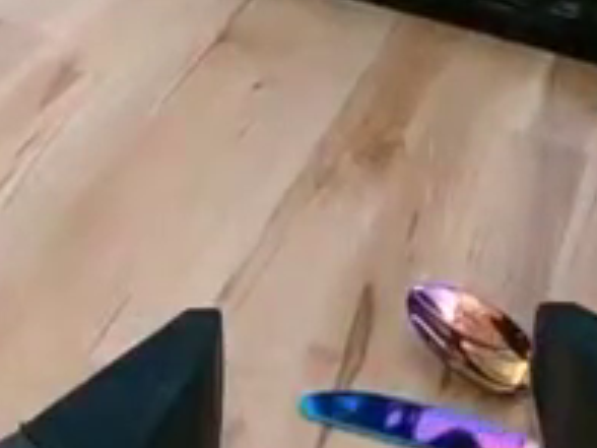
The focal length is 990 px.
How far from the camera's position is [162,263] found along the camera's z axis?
1.477 feet

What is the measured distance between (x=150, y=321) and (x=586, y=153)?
255 millimetres

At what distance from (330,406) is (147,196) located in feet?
0.484

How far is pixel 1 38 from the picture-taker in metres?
0.573

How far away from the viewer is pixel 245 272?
1.479 ft

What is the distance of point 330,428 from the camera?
0.393m

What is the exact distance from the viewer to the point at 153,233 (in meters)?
0.465

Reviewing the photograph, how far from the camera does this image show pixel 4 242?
453mm

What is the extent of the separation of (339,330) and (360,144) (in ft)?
0.428

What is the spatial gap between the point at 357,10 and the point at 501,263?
225 mm

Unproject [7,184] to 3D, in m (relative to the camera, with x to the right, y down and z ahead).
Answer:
(-0.142, -0.020, 0.481)

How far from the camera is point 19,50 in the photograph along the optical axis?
1.850 ft

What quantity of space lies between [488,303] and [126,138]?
20.4 centimetres

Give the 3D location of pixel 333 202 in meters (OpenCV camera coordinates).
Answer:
(0.017, -0.011, 0.488)

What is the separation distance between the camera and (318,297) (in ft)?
1.454

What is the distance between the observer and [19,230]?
0.460 m

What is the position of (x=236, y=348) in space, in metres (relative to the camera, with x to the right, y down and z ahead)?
(-0.026, 0.052, 0.418)
